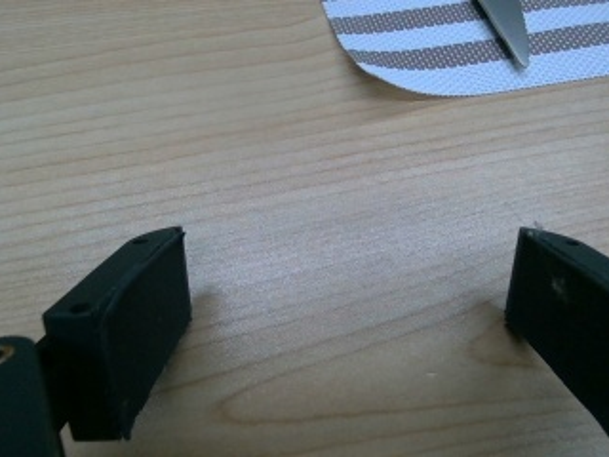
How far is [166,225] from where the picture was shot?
11.6 centimetres

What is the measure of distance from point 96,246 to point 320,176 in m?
0.066

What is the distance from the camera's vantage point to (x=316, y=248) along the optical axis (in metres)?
0.112

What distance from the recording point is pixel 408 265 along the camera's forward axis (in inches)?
4.33

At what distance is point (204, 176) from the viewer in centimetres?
12.3

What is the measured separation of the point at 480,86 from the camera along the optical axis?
5.47 inches

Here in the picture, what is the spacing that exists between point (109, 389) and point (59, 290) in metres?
0.056

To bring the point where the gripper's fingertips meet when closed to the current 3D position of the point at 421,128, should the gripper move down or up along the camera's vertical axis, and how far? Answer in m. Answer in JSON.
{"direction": "up", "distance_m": 0.040}

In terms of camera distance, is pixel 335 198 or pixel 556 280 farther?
pixel 335 198

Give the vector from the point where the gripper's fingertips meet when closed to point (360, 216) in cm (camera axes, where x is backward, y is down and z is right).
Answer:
(-0.4, -1.1, 0.5)

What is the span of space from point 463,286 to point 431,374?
25mm

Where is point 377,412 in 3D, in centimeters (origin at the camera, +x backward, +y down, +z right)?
(-9.3, 4.2, 1.7)

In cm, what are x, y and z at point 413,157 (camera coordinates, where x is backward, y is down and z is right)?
(-12.6, -2.2, 3.4)

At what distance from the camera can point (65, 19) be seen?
0.515 ft

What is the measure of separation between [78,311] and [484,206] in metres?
0.104

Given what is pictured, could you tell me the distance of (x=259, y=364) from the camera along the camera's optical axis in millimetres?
98

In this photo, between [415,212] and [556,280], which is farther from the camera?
[415,212]

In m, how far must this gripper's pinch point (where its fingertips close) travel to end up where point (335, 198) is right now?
0.017

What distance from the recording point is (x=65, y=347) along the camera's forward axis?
6.2 cm

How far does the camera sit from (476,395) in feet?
0.311

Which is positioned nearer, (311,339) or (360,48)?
(311,339)

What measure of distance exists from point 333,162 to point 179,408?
0.078m

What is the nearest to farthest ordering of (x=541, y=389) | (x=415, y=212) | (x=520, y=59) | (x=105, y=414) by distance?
1. (x=105, y=414)
2. (x=541, y=389)
3. (x=415, y=212)
4. (x=520, y=59)

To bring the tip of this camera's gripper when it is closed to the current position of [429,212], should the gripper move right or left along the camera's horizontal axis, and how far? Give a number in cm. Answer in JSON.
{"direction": "right", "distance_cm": 2.5}

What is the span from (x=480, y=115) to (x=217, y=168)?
86mm

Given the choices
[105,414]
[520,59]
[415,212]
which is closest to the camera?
[105,414]

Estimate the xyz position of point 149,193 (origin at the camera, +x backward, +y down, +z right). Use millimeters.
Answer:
(-121, -10, -45)
